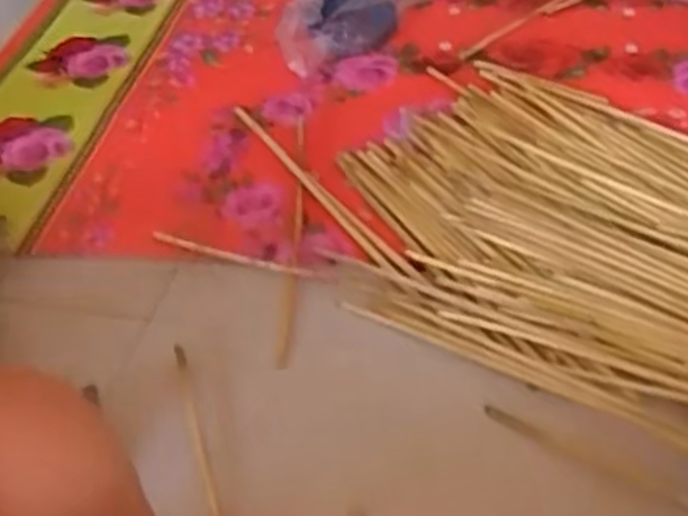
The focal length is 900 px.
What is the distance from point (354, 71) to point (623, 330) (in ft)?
2.178

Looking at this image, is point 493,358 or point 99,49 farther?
point 99,49

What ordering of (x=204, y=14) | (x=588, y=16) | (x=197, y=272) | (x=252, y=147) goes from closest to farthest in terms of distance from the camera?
(x=197, y=272) < (x=252, y=147) < (x=588, y=16) < (x=204, y=14)

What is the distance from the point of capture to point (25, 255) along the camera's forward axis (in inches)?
46.85

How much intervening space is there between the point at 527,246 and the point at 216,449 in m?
0.409

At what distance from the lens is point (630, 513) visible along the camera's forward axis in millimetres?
820

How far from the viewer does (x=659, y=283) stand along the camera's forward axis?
96.9 centimetres

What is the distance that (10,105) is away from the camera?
1.443 m

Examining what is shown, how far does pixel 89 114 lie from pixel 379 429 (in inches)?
29.75

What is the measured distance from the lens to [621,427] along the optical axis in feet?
2.907

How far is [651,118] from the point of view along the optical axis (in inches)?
47.69

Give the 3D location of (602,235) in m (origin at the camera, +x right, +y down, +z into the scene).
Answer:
(0.297, -0.026, 1.024)

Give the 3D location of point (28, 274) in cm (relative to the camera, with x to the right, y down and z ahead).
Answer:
(-39.8, 1.9, 116.6)

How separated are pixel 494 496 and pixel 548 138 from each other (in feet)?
1.711

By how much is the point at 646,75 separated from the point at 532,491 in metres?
0.717

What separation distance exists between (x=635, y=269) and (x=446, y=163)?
292mm

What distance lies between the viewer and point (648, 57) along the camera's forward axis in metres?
1.331

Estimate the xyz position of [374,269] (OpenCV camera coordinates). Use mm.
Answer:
(37, 13, 1074)

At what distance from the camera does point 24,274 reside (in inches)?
45.85

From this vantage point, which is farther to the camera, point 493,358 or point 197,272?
point 197,272

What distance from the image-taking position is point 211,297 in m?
1.097

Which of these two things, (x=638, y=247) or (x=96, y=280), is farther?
(x=96, y=280)

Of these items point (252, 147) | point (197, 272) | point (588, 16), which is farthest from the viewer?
point (588, 16)
